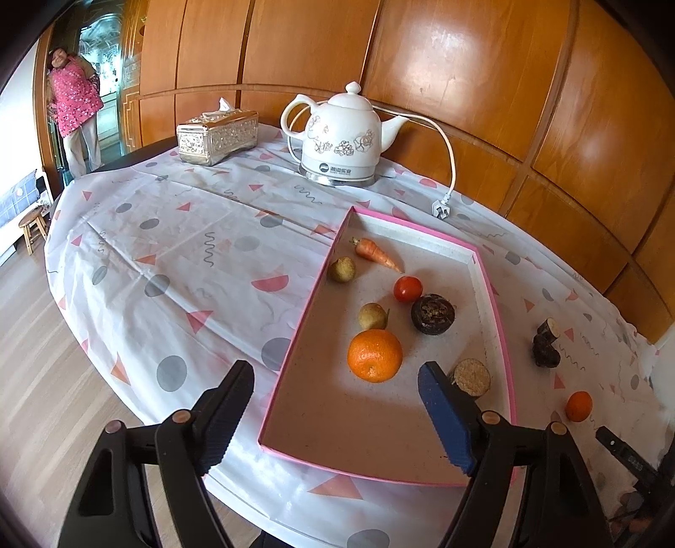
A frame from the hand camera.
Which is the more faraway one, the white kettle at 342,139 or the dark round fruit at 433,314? the white kettle
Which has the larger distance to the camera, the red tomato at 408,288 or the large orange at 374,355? the red tomato
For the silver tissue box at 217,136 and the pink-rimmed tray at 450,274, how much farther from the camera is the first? 11.1cm
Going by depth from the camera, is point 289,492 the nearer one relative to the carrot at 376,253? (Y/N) Y
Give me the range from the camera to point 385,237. 33.7cm
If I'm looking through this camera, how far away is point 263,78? 49.1cm
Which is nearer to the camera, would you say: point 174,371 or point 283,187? point 174,371
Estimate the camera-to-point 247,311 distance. 22.2cm
